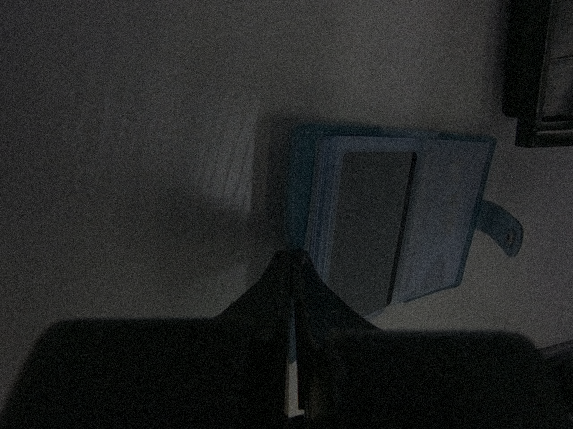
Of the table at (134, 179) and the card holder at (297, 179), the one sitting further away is the card holder.
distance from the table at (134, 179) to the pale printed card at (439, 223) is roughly 16.0 centimeters
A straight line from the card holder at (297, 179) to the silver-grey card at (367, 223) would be 4.7 centimeters long.
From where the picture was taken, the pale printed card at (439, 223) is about 19.9 centimeters away.
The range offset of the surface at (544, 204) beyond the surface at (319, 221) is 14.4 centimeters.
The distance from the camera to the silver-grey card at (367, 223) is 16.6 centimeters.
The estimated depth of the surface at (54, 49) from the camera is 9.6 centimeters.
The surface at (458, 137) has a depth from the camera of 18.5 centimeters.
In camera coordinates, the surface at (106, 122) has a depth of 10.9 centimeters.
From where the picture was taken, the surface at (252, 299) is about 9.2 centimeters away.
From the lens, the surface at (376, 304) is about 18.8 centimeters away.
